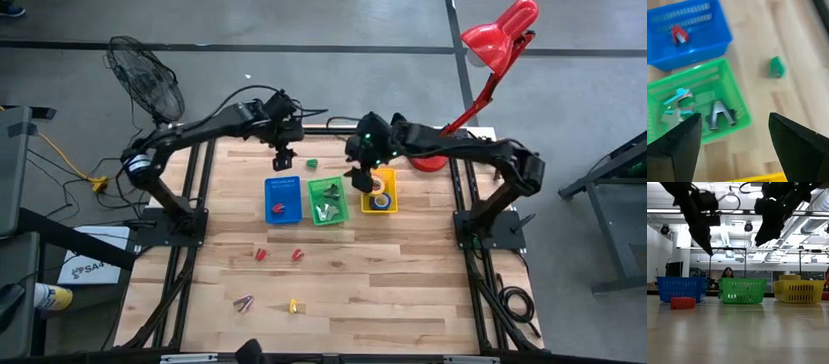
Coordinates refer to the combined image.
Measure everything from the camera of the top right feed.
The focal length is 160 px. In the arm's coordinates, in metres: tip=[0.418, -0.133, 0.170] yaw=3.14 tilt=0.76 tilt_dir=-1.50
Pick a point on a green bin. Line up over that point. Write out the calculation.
Green bin: pixel (692, 109)
Spot straight below the gripper: (736, 143)
Error right in the picture ≈ -0.071 m
Error up in the picture ≈ 0.052 m
Picture right, in the arm's axes = (cos(yaw), sin(yaw)) = (cos(3.14), sin(3.14)) = (-1.000, 0.002)
Picture up, in the arm's axes = (-sin(yaw), cos(yaw)) = (-0.002, -1.000)
Move = error right · picture right + error up · picture up = -0.071 · (-1.000, 0.002) + 0.052 · (-0.002, -1.000) = (0.071, -0.052) m
Target = tip + move = (0.418, -0.133) + (0.071, -0.052) = (0.489, -0.185) m
Distance to move = √(0.071² + (-0.052)²) = 0.088 m
Already lined up (within 0.02 m)? 0.088 ≥ 0.02, so no
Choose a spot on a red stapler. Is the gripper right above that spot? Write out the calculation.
Red stapler: pixel (679, 34)
Spot straight below the gripper: (736, 143)
Error right in the picture ≈ -0.107 m
Error up in the picture ≈ 0.206 m
Picture right, in the arm's axes = (cos(yaw), sin(yaw)) = (cos(3.14), sin(3.14)) = (-1.000, 0.002)
Picture up, in the arm's axes = (-sin(yaw), cos(yaw)) = (-0.002, -1.000)
Move = error right · picture right + error up · picture up = -0.107 · (-1.000, 0.002) + 0.206 · (-0.002, -1.000) = (0.107, -0.206) m
Target = tip + move = (0.418, -0.133) + (0.107, -0.206) = (0.525, -0.339) m
Distance to move = √(0.107² + (-0.206)²) = 0.232 m
Lined up (within 0.02 m)? 0.232 ≥ 0.02, so no
